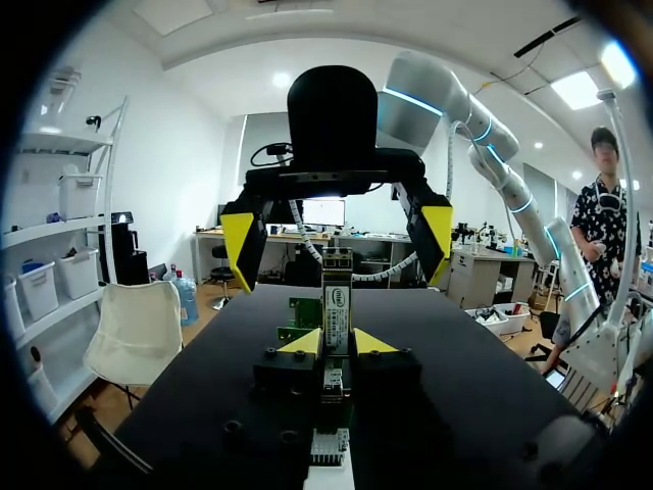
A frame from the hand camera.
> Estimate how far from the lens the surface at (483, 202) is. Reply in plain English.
The surface at (483, 202) appears at a camera distance of 9.4 feet.
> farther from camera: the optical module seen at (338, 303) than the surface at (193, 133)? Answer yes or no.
No.
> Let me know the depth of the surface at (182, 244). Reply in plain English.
Relative to the camera, the surface at (182, 244) sits at a depth of 7.1 feet.
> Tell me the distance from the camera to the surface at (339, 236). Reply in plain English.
The photo places the surface at (339, 236) at a depth of 8.5 feet.
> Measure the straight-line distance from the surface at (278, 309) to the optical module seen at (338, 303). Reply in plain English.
The straight-line distance between the surface at (278, 309) and the optical module seen at (338, 303) is 1.6 feet.
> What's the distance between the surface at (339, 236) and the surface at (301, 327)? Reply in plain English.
The 3D distance between the surface at (339, 236) and the surface at (301, 327) comes to 7.6 feet.
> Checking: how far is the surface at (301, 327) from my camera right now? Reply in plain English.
Judging by eye, the surface at (301, 327) is 0.9 feet from the camera.
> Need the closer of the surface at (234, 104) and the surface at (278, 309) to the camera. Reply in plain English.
Looking at the surface at (234, 104) and the surface at (278, 309), what sits nearer the lens is the surface at (278, 309).
